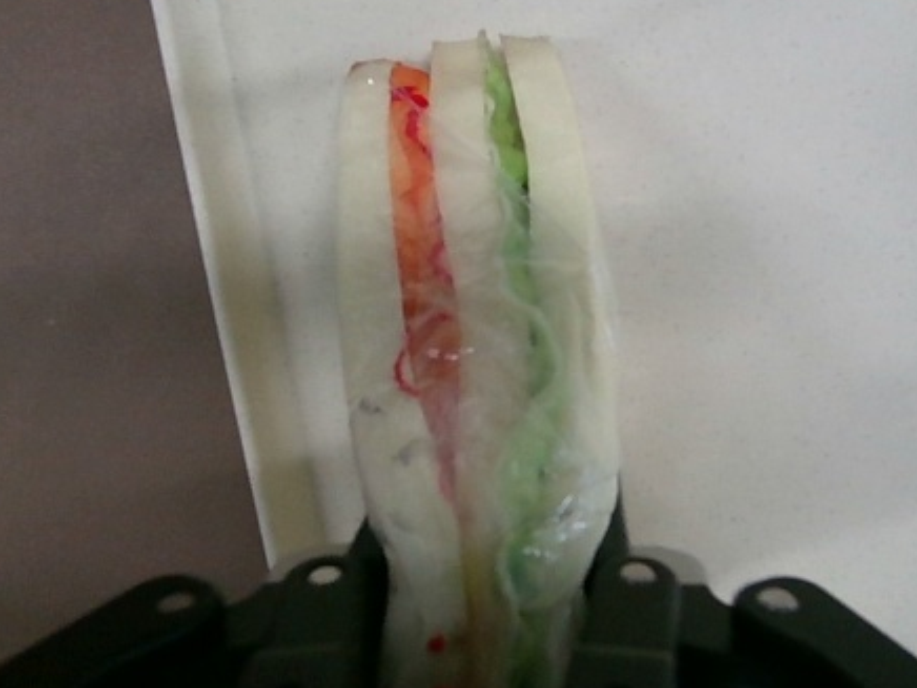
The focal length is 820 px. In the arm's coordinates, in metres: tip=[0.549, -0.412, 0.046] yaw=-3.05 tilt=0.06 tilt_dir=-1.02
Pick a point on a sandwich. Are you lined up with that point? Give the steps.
Sandwich: at (474, 362)
Where the gripper would land: (506, 510)
Offset right in the picture ~ -0.001 m
Offset up in the picture ~ 0.039 m
Picture right, in the arm's axes = (cos(yaw), sin(yaw)) = (cos(-3.05), sin(-3.05)) = (-0.996, -0.091)
Picture up, in the arm's axes = (-sin(yaw), cos(yaw)) = (0.091, -0.996)
Move = offset right * picture right + offset up * picture up = -0.001 * (-0.996, -0.091) + 0.039 * (0.091, -0.996) = (0.005, -0.039) m
Target = tip + move = (0.549, -0.412) + (0.005, -0.039) = (0.554, -0.451) m
Distance to move = sqrt(0.005**2 + (-0.039)**2) = 0.039 m
Lined up (within 0.02 m)? 0.039 >= 0.02, so no
